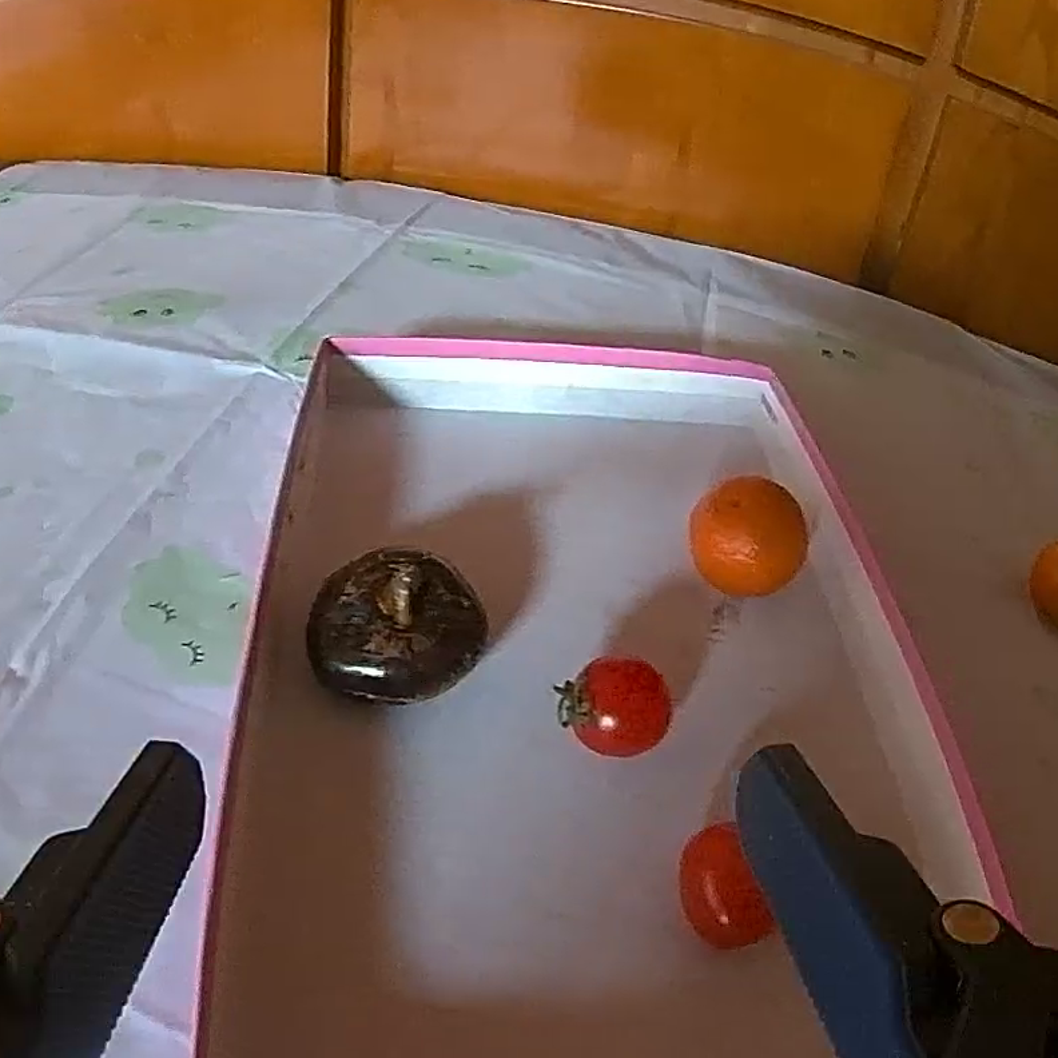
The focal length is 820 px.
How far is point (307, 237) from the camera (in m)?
0.441
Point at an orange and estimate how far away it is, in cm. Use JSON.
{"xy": [744, 526], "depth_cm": 24.3}
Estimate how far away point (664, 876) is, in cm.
19.0
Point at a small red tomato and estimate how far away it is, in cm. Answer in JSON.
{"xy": [619, 707], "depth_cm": 20.3}
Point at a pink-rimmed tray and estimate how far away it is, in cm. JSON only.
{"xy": [470, 1045], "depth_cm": 15.7}
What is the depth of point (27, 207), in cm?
48.4
